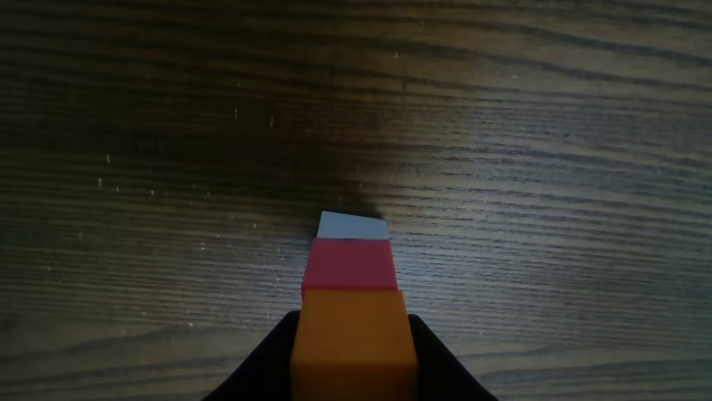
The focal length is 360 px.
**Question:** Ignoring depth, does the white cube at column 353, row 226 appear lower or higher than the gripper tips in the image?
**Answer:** higher

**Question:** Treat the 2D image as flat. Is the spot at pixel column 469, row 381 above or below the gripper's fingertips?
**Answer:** below

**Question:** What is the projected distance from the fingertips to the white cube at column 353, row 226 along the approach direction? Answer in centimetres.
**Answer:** 4.8 cm

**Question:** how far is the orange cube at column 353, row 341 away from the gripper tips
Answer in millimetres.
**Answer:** 19 mm

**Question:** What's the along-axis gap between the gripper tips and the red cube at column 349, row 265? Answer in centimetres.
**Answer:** 1.7 cm

